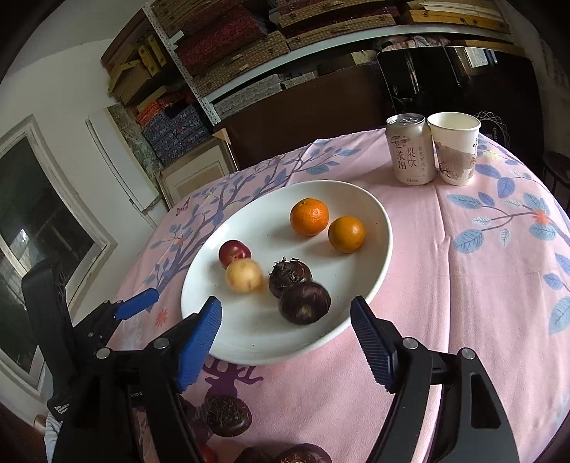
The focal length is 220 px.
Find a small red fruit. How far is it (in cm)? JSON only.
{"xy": [232, 249], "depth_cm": 25.4}
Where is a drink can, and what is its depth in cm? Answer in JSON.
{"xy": [408, 134], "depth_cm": 21.1}
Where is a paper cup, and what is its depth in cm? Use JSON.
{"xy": [454, 130], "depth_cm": 16.4}
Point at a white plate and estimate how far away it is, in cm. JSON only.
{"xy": [254, 335], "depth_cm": 19.8}
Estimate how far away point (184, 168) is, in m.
1.21
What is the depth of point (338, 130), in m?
0.94
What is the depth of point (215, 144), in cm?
107.8
